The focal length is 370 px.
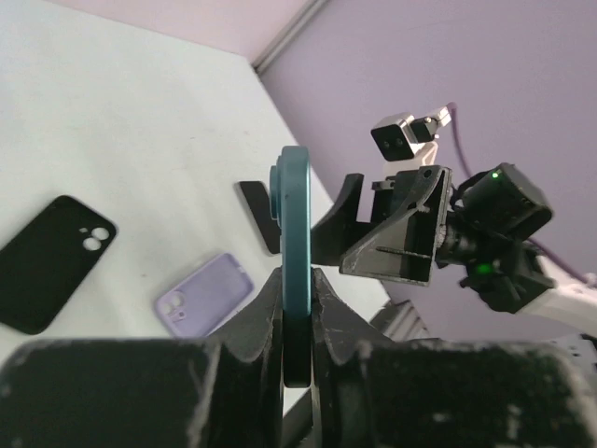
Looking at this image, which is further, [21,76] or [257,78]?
[257,78]

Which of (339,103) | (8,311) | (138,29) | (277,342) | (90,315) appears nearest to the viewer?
(277,342)

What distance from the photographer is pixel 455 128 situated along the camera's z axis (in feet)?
2.514

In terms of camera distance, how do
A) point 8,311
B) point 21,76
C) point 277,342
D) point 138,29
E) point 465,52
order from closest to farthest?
point 277,342, point 8,311, point 21,76, point 138,29, point 465,52

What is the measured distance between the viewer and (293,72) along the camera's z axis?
92.9cm

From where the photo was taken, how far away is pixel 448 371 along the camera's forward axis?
32mm

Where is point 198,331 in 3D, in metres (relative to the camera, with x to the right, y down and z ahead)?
(-0.130, 0.132, 0.458)

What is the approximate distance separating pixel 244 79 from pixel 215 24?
0.434 ft

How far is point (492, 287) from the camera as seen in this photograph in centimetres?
38.6

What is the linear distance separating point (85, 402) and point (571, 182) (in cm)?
84.8

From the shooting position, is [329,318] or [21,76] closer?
[329,318]

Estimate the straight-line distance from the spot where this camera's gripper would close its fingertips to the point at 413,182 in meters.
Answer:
0.220

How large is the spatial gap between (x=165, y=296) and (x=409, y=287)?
2.087ft

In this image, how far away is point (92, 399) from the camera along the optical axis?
0.103ft

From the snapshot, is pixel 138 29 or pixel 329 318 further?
pixel 138 29

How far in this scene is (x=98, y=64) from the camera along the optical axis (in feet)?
1.804

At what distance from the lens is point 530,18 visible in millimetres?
661

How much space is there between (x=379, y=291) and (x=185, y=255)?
0.487 meters

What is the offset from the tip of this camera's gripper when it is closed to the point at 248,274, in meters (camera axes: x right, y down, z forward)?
(-0.081, 0.057, 0.422)

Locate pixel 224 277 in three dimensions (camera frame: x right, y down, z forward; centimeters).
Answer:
(-11.3, 7.4, 53.3)

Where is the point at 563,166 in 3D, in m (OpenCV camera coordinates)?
(0.498, -0.115, 0.685)

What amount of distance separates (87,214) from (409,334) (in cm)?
68.9

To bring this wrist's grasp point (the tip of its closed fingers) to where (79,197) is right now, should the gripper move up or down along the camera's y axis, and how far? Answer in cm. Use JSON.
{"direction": "up", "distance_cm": 5.3}

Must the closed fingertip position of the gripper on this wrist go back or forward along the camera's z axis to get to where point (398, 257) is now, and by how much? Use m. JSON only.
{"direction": "forward", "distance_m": 0.152}

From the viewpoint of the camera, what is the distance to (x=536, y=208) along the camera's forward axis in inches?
13.07

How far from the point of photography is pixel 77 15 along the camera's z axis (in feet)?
1.858

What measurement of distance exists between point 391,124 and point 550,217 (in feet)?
0.574
